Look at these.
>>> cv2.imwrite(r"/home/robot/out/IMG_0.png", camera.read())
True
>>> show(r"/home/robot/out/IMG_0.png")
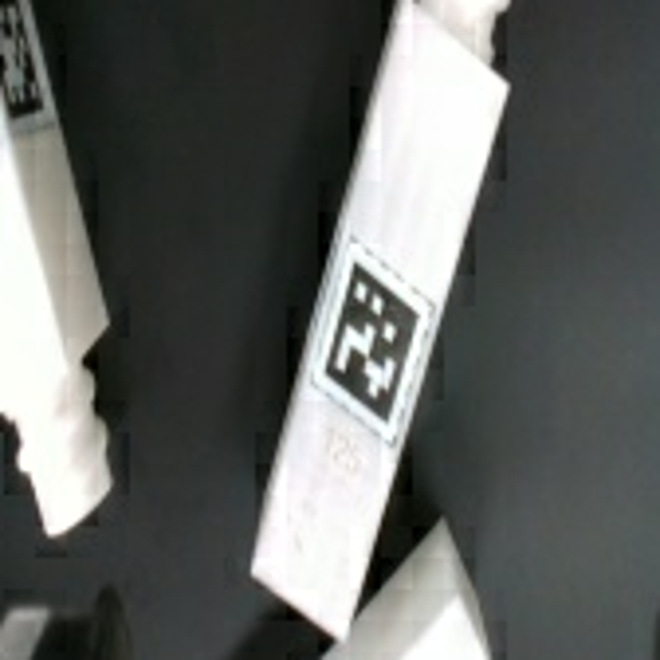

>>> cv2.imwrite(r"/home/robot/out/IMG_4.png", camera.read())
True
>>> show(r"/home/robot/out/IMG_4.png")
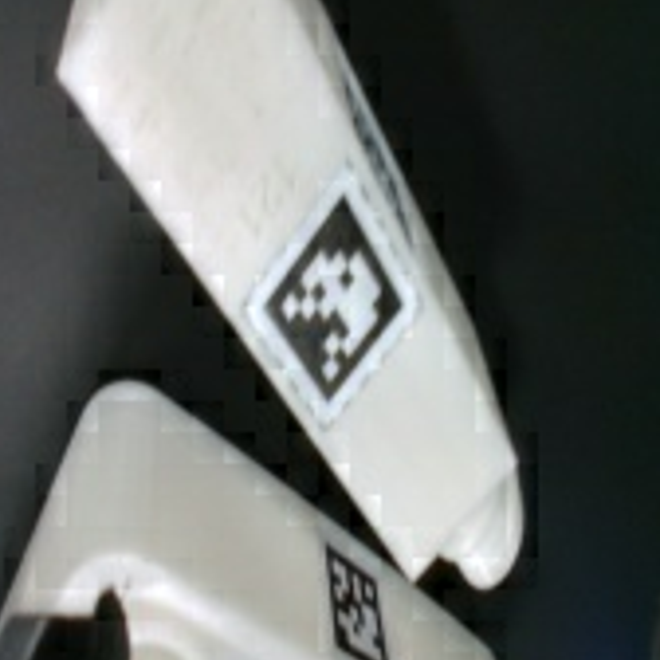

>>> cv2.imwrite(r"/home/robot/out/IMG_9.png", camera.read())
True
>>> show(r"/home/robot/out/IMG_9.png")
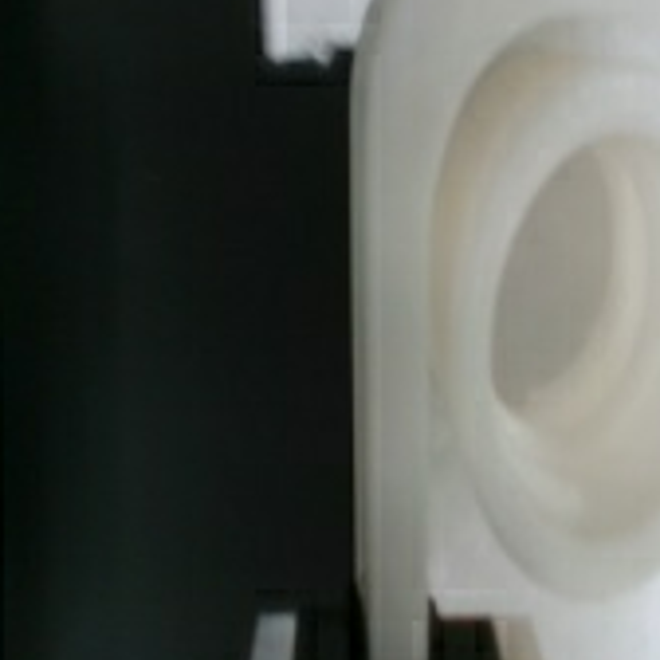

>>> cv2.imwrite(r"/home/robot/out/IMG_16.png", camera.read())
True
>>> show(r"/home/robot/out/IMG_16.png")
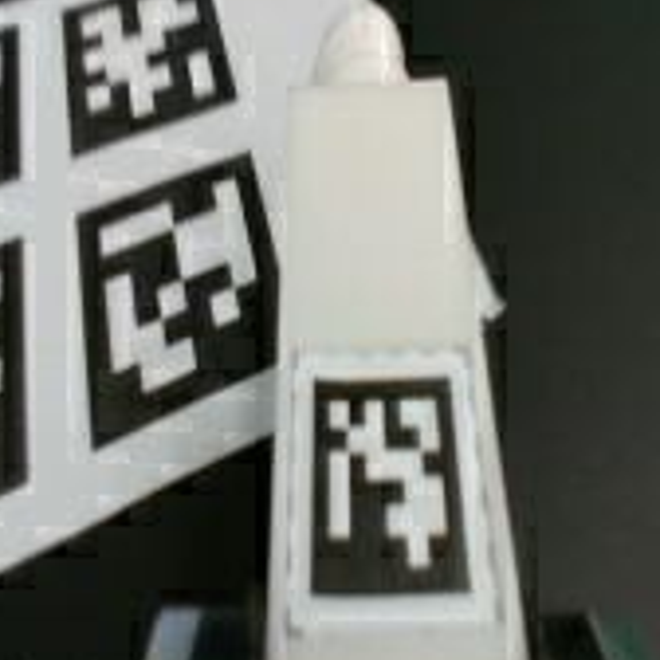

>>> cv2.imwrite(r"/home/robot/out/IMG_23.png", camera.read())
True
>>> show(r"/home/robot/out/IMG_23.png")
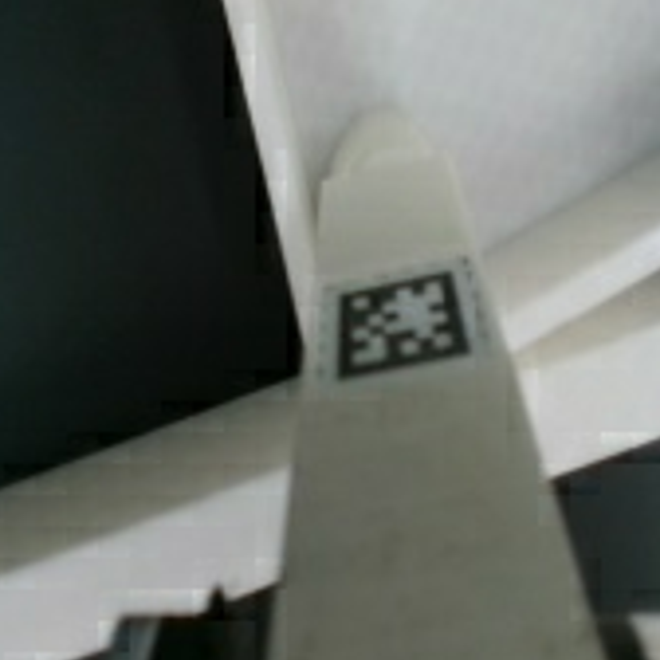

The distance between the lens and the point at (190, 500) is 7 inches.
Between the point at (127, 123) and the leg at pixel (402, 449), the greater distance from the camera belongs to the point at (127, 123).
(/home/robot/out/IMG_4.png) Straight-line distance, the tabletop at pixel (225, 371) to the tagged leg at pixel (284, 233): 2 inches.
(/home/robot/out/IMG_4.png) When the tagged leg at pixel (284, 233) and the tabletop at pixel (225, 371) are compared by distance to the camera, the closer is the tagged leg.
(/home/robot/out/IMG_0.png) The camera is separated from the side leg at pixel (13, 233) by 7 inches.
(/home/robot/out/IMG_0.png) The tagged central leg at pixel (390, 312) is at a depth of 7 inches.
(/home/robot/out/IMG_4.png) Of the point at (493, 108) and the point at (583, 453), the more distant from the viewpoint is the point at (583, 453).
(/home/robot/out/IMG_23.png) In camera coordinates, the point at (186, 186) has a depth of 7 inches.
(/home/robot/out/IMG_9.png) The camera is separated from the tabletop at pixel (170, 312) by 6 inches.
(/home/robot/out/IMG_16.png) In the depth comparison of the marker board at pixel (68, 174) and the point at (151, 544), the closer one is the point at (151, 544).
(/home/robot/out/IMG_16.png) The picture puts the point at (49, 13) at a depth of 8 inches.
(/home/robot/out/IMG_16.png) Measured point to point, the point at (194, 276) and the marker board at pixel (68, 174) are 2 inches apart.
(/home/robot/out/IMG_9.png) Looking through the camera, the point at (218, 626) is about 7 inches away.
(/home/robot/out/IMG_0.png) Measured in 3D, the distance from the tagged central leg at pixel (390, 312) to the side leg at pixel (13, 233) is 4 inches.
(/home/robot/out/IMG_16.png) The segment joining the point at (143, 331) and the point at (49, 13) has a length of 4 inches.
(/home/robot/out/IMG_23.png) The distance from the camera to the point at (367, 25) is 7 inches.
